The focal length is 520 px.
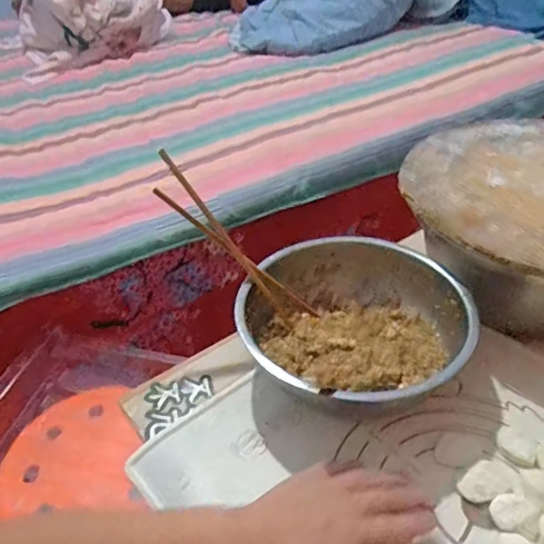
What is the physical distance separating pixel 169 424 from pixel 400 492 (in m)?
0.226

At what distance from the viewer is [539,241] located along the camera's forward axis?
1.671 feet

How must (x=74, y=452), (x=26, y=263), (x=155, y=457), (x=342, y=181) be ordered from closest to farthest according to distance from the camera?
(x=155, y=457) → (x=74, y=452) → (x=26, y=263) → (x=342, y=181)

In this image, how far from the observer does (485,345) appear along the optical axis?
0.565 meters

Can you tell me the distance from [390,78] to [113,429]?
1.078 meters

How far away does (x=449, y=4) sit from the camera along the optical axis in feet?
5.577

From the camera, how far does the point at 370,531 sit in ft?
1.255

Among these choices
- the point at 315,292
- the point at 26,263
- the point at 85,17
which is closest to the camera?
the point at 315,292

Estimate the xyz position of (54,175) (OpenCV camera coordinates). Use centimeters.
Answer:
(-42.6, -18.7, 100.7)

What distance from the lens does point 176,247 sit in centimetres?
91.5

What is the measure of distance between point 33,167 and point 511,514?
0.994m

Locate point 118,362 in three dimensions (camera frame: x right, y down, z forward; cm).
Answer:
(-27.9, 16.5, 93.8)

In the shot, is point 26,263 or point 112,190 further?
point 112,190

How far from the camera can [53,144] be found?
3.568 feet

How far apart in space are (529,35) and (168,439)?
5.172 ft

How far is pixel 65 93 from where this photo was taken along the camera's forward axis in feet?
4.330

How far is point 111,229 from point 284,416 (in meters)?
0.526

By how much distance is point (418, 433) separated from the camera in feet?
1.616

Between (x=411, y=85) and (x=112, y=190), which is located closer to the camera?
(x=112, y=190)

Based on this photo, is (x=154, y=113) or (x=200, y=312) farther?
(x=154, y=113)

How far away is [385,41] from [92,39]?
0.845 meters

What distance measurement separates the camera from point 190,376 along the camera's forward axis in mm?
561

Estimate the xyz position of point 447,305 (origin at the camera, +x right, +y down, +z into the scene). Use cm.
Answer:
(18.4, 3.6, 55.6)
